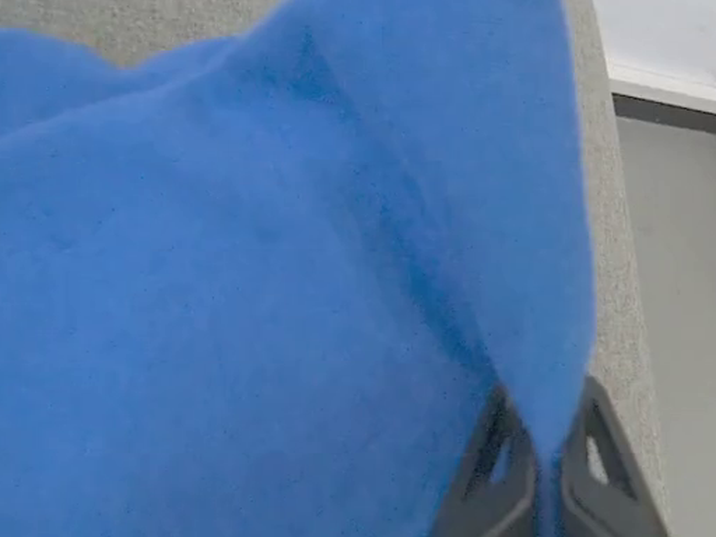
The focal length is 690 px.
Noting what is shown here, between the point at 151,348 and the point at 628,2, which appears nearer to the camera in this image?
the point at 151,348

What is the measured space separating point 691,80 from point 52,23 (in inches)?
24.65

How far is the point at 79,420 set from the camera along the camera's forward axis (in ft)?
0.50

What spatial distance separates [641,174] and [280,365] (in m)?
0.64

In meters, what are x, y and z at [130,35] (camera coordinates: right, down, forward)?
(-0.061, -0.064, 0.216)

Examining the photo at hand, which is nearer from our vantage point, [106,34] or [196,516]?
[196,516]

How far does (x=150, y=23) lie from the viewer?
0.719ft

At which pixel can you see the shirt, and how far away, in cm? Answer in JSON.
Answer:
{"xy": [76, 364], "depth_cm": 15.4}

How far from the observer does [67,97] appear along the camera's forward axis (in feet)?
0.59

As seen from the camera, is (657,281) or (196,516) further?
(657,281)

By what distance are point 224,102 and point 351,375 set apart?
6.3cm

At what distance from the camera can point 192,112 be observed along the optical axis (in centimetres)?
15.8

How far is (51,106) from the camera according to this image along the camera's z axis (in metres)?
0.18

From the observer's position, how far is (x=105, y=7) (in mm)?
217

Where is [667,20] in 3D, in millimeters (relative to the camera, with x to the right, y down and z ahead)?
(263, -219, 563)

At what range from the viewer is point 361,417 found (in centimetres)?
14.1

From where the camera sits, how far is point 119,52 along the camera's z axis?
0.702 ft

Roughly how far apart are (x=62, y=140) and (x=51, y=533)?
0.08 m
